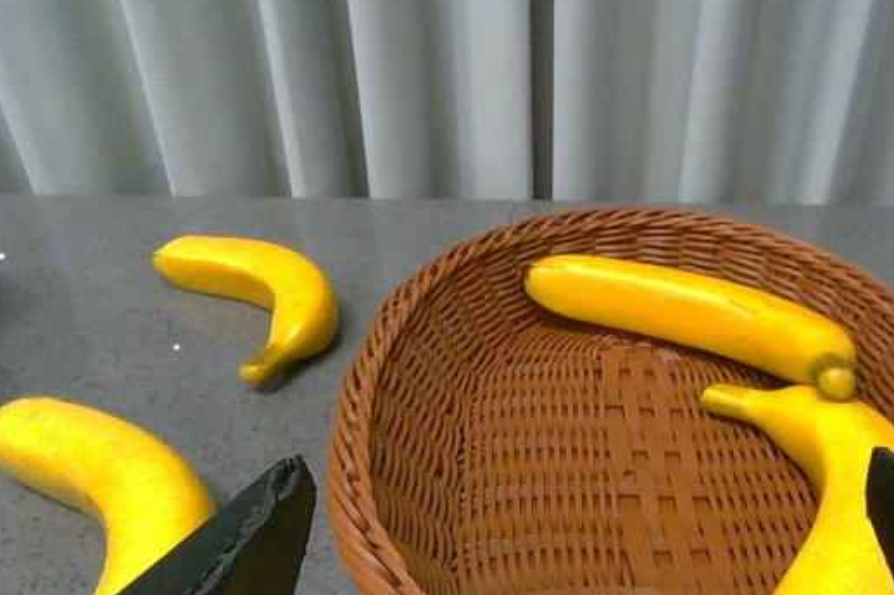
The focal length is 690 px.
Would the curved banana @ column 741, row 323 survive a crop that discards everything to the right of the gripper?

no

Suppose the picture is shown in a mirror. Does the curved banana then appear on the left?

yes

